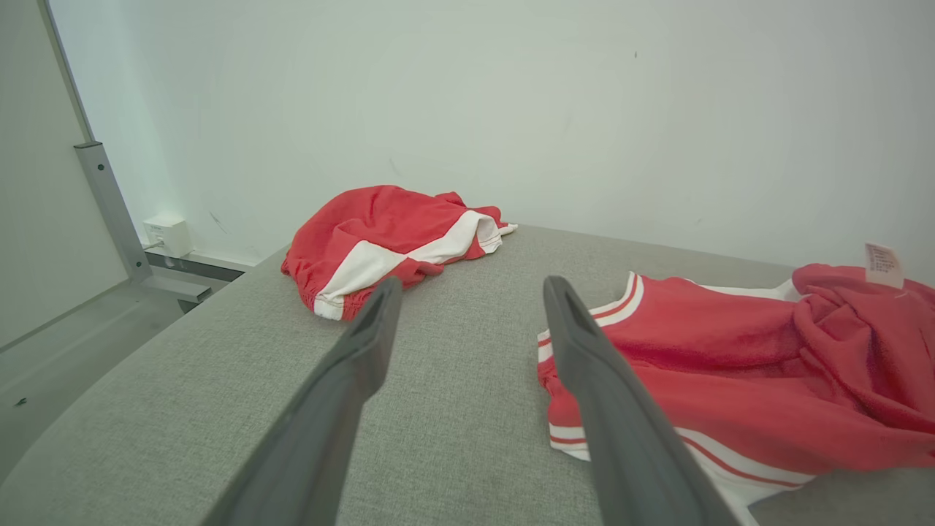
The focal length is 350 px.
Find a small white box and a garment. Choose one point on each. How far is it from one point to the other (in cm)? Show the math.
Small white box: at (166, 229), depth ≈ 82.2 cm
Garment: at (388, 231), depth ≈ 38.5 cm
Gap across the image ≈ 63.7 cm
Depth gap = 82.2 - 38.5 = 43.7 cm
Straight-line distance = √(gap across the image² + depth gap²) = √(63.7² + 43.7²) = 77.2 cm
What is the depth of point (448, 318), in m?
0.30
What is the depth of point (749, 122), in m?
0.55
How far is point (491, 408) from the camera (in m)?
0.24
